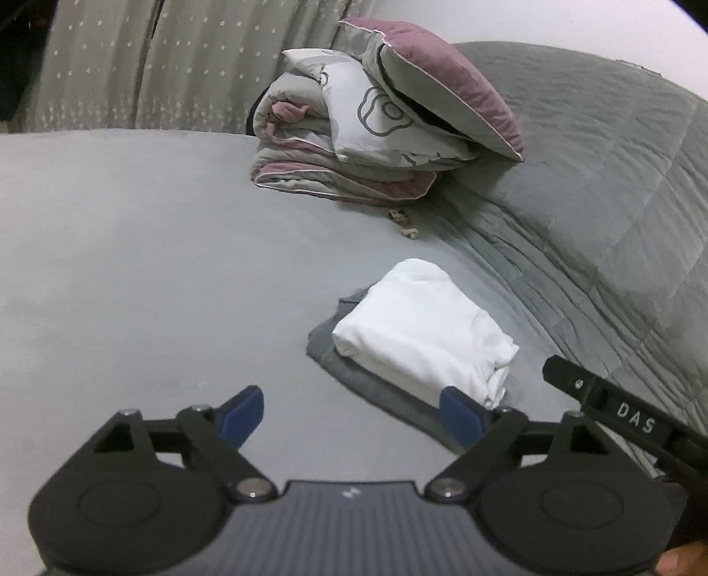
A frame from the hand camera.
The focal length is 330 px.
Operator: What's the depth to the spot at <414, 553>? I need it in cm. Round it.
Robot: 4 centimeters.
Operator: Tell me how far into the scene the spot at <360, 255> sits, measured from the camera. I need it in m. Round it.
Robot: 0.58 meters.
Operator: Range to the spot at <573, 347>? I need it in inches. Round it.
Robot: 19 inches.
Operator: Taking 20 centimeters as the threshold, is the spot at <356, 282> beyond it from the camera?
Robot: Yes.
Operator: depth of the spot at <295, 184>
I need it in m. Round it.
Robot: 0.73 meters.
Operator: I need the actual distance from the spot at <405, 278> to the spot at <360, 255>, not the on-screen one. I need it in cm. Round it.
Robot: 18 centimeters.
